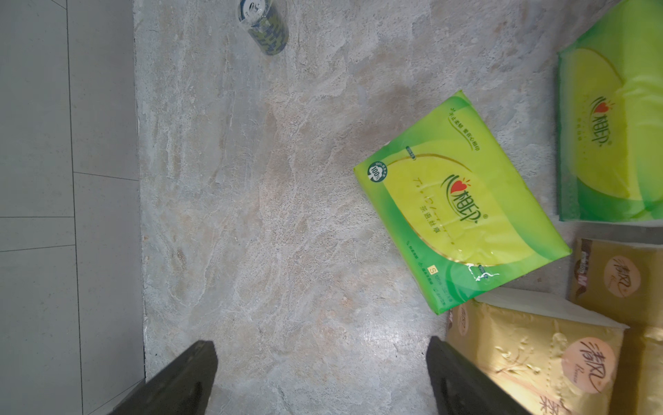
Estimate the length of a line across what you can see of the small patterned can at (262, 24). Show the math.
Actual span ≈ 3.8 cm
Endpoints: (248, 32), (279, 15)
Span in pixels = √((279 − 248)² + (32 − 15)²) = 35 px
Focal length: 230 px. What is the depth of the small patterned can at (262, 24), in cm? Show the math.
Distance from the camera = focal length × actual span / span in pixels = 230 × 3.8 / 35 = 25.0 cm
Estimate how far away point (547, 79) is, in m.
0.204
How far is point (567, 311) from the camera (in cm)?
16.3
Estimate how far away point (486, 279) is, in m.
0.164
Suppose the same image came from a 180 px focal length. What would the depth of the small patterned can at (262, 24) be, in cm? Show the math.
Distance from the camera = focal length × actual span / span in pixels = 180 × 3.8 / 35 = 19.5 cm
